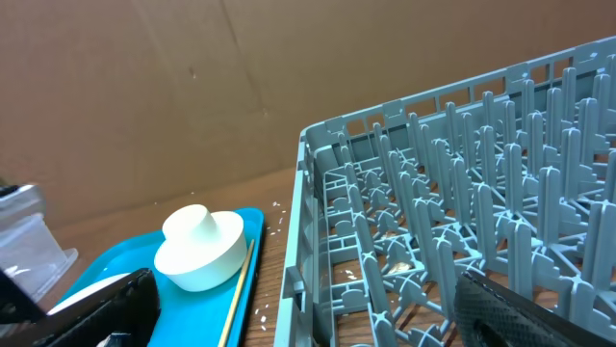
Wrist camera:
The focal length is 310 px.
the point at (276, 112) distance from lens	603 mm
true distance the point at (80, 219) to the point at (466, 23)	929 mm
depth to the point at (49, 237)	545 mm
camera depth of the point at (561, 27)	505 mm
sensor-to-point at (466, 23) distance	511 mm
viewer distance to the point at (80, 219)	761 mm
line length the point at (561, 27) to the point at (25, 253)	945 mm
